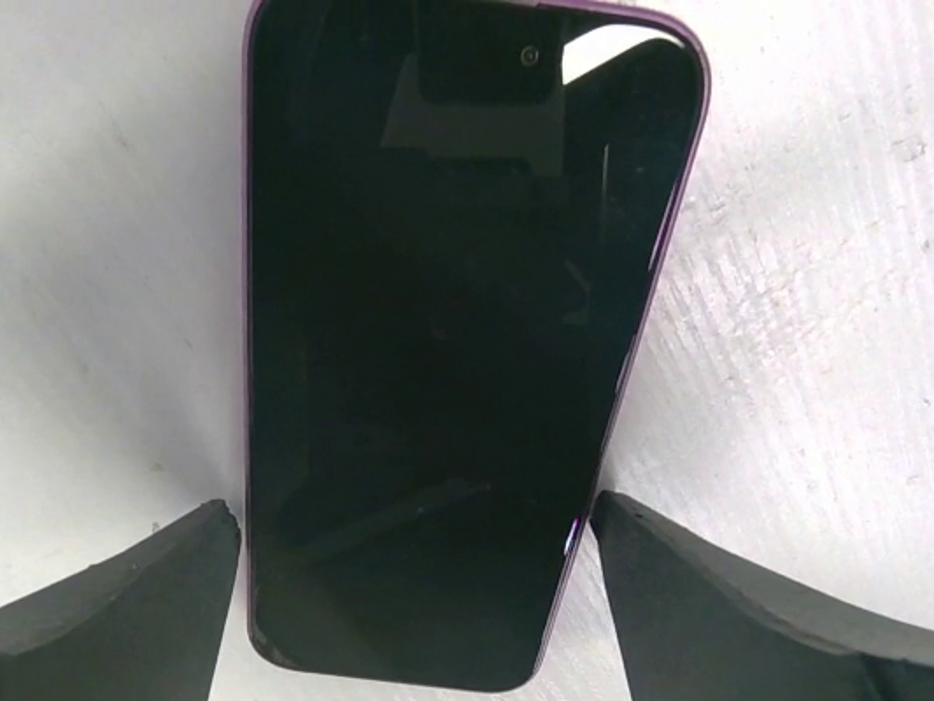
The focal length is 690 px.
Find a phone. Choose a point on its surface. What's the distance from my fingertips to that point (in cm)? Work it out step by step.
Where the fingertips would meet: pixel (416, 510), depth: about 14.9 cm
Phone: pixel (468, 165), depth: about 11.3 cm
Forward = object depth - fingertip depth = 11.3 - 14.9 = -3.6 cm
Right of the fingertips: about 0.9 cm
Down from the fingertips: about -6.1 cm
Total distance = sqrt(forward^2 + right^2 + down^2) = sqrt((-3.6)^2 + 0.9^2 + (-6.1)^2) = 7.1 cm
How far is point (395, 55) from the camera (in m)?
0.10
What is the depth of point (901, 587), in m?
0.16
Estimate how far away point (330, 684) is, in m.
0.18
